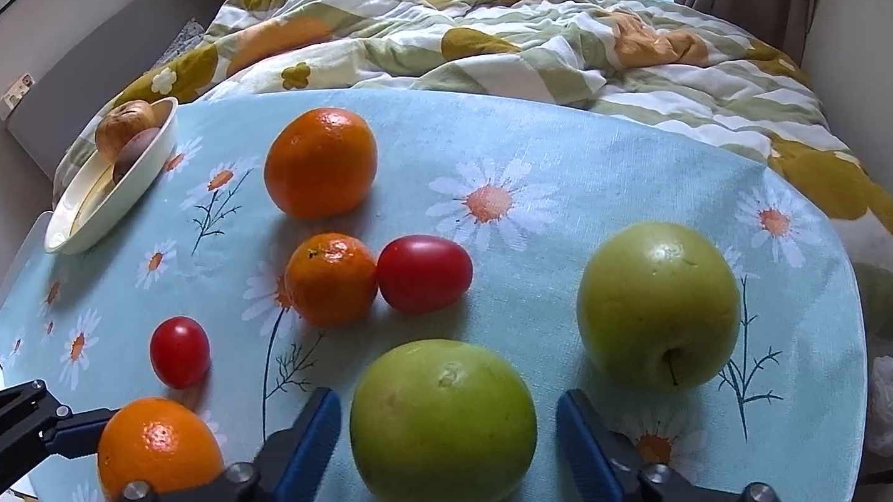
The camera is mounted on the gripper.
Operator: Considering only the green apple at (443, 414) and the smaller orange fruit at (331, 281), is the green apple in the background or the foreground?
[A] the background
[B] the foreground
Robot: [B]
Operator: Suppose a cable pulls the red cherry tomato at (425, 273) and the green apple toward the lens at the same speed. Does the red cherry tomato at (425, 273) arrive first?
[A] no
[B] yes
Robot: [A]
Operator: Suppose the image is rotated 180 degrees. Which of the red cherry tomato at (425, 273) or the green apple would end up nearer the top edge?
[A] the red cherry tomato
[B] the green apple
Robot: [B]
